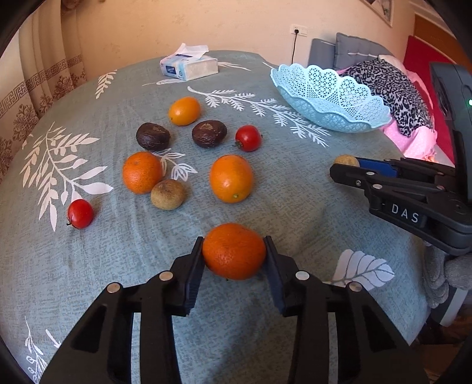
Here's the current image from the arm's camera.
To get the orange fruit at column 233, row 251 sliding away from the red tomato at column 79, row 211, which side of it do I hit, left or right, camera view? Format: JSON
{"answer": "left"}
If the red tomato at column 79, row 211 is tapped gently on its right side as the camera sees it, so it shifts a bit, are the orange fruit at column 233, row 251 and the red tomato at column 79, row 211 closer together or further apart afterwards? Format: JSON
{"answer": "further apart"}
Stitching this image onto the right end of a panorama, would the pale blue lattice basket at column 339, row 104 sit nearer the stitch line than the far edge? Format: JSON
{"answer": "no"}
